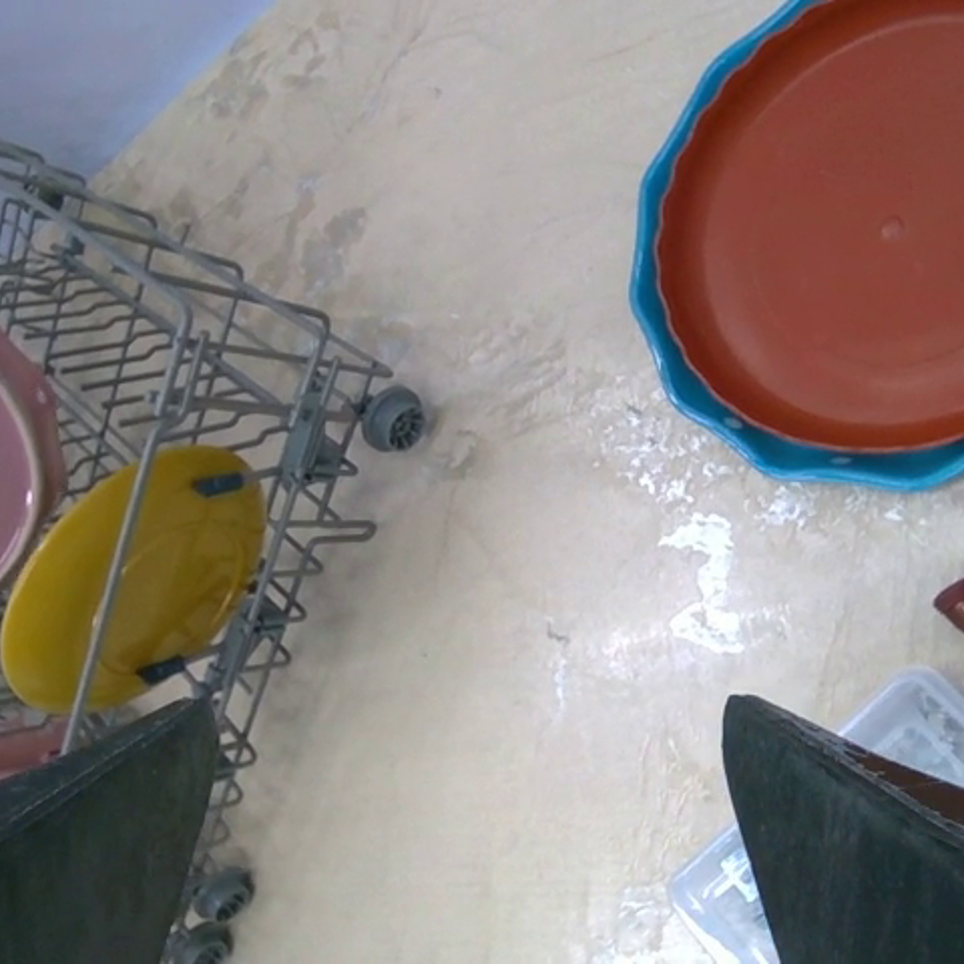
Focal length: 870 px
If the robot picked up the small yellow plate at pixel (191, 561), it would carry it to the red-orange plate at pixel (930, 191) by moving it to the right in the frame.
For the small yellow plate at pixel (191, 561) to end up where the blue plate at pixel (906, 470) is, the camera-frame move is 0.285 metres to the right, 0.040 metres up and 0.110 metres back.
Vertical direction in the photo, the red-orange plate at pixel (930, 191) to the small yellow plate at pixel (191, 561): down.
